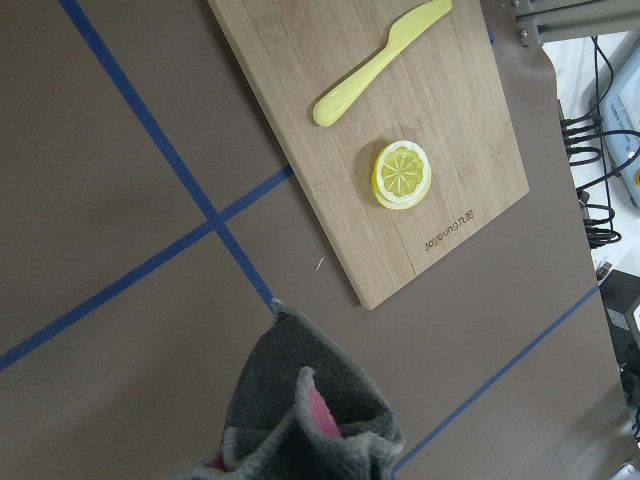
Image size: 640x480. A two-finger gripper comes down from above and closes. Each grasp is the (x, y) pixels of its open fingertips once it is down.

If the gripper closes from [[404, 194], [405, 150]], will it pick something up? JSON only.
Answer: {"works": false, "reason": "too_narrow"}

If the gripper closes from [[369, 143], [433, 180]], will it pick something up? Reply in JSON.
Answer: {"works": true}

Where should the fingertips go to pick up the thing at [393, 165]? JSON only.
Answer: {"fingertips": [[386, 217], [407, 130]]}

